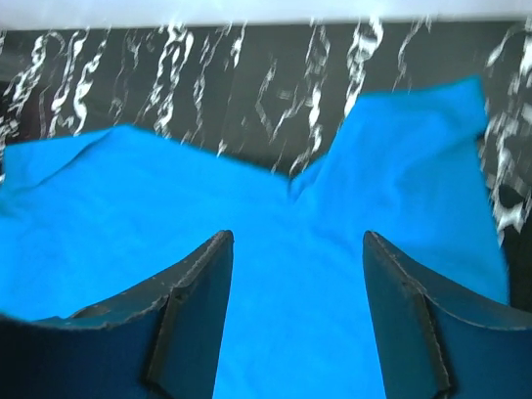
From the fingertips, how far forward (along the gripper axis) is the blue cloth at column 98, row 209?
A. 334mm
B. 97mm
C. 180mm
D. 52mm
C. 180mm
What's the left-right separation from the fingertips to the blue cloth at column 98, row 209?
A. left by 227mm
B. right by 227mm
A. left by 227mm
